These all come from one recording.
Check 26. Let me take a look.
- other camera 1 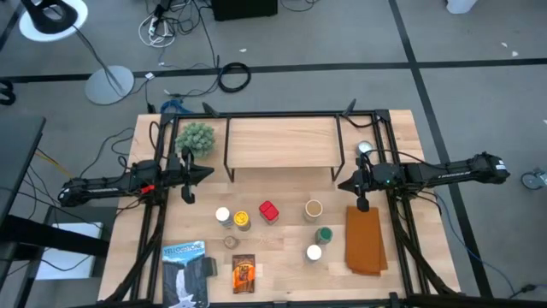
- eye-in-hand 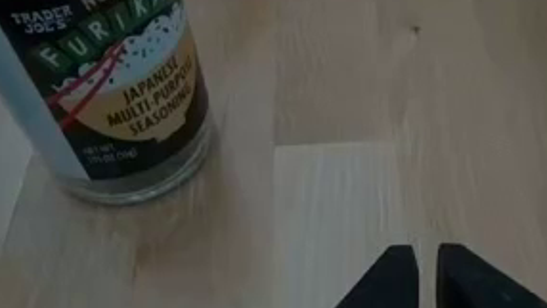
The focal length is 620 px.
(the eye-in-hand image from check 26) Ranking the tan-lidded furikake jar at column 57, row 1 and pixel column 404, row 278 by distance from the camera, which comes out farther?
The tan-lidded furikake jar at column 57, row 1
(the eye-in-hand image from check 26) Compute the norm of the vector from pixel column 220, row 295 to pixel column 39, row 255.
0.062 meters
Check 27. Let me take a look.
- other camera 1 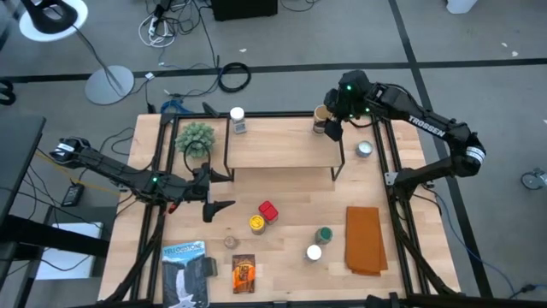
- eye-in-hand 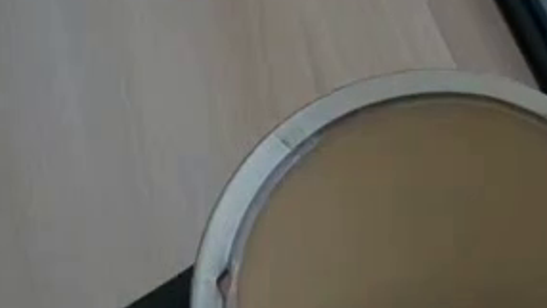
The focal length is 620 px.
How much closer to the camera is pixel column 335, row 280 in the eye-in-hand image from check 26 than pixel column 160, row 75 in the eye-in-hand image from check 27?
0.046 meters
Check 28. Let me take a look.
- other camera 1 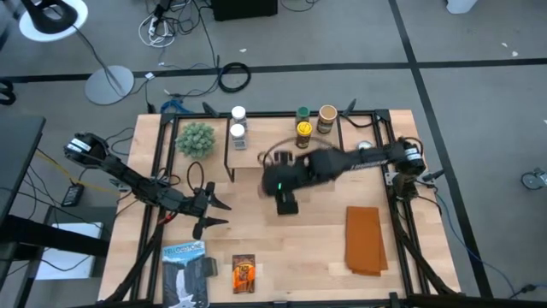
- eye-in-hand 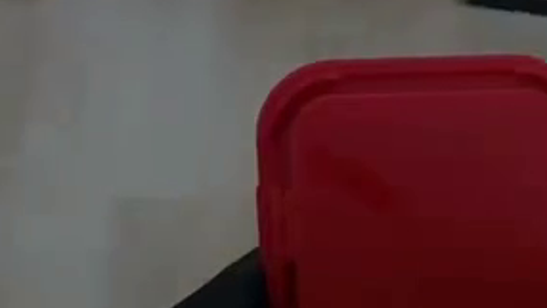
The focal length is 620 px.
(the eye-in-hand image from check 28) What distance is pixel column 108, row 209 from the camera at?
0.312 meters
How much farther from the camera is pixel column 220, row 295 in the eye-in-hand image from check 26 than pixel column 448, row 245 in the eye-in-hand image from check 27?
0.117 meters
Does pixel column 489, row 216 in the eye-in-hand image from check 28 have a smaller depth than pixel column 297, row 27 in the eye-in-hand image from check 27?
Yes
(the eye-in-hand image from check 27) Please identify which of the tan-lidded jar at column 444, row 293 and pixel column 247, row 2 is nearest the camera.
The tan-lidded jar at column 444, row 293
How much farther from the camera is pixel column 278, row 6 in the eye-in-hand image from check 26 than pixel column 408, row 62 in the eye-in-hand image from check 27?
0.047 meters
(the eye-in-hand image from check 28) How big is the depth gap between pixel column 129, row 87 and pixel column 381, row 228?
0.239 meters
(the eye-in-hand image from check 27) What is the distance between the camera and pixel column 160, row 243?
0.214 meters
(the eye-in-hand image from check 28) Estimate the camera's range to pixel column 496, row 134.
0.082 meters
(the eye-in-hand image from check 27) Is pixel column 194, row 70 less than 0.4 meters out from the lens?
Yes
